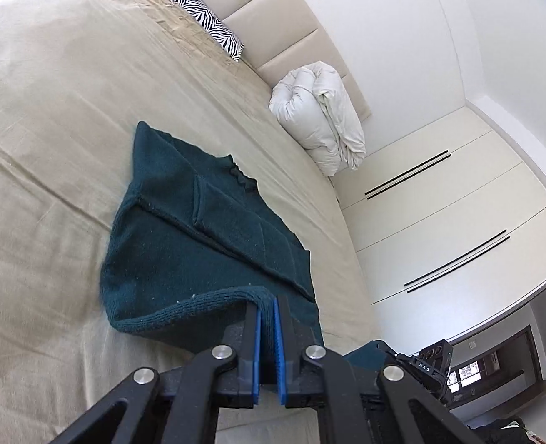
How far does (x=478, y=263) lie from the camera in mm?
1461

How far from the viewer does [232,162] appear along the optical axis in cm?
52.6

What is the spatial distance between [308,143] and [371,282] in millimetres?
1244

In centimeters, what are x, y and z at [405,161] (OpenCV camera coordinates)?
(131.9, -60.8, 227.5)

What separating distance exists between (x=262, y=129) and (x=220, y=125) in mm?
410

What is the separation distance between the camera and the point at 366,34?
1585 mm

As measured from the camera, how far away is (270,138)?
1028 mm

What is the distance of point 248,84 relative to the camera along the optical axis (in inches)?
50.11

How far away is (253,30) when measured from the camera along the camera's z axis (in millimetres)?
1405

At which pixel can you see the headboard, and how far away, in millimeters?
(285, 30), 1440 millimeters

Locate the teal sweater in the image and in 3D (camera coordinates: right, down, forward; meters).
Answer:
[180, 247], at (-0.114, 0.030, 0.303)

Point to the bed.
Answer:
(14, 155)

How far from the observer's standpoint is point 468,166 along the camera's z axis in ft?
5.91

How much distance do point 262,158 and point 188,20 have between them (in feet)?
3.05

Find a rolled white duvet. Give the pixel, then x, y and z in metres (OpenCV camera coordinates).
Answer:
(322, 117), at (0.288, -0.601, 1.376)

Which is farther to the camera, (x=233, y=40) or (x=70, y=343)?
(x=233, y=40)

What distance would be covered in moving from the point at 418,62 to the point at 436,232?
5.102ft

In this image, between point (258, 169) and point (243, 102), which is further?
point (243, 102)

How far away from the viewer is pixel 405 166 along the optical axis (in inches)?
88.84

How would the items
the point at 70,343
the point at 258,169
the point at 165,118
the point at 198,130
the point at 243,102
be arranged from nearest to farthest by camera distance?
1. the point at 70,343
2. the point at 165,118
3. the point at 198,130
4. the point at 258,169
5. the point at 243,102

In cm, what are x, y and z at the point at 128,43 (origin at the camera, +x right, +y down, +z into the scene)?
(-31.0, -40.0, 39.4)
